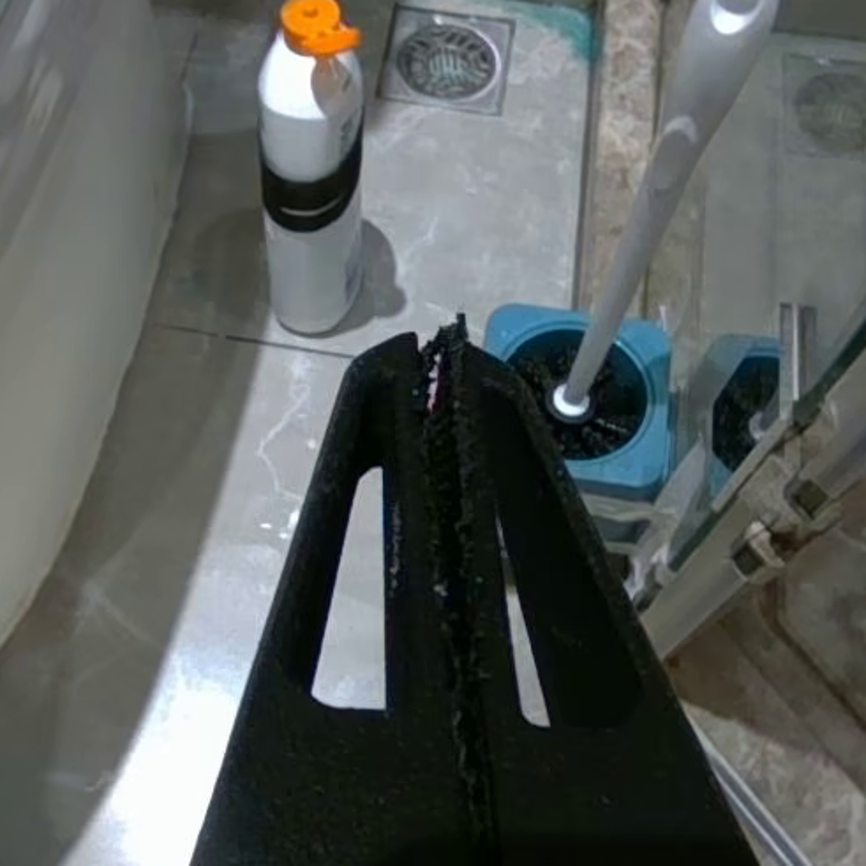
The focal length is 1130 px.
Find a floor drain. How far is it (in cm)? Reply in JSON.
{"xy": [447, 52], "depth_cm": 90.4}
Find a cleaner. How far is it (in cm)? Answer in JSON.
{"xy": [314, 78], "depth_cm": 58.1}
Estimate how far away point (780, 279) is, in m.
0.434
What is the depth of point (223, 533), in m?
0.740
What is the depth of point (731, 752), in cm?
62.1
